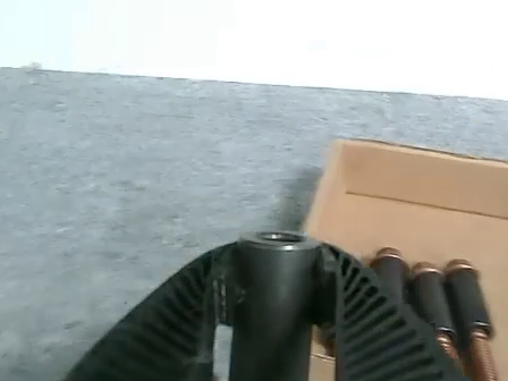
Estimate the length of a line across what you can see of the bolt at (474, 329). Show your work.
Actual span ~ 1.4 cm
Opposite edges: (462, 333), (492, 325)
Span in the image = sqrt((492 - 462)**2 + (333 - 325)**2) = 31 px
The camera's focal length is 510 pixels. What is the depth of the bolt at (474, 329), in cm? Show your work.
Depth = focal length * actual span / span in the image = 510 * 1.4 / 31 = 23.0 cm
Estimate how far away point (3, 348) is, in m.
0.232
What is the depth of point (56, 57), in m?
0.457
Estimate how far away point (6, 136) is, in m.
0.372
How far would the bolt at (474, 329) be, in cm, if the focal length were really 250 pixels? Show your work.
Depth = focal length * actual span / span in the image = 250 * 1.4 / 31 = 11.3 cm
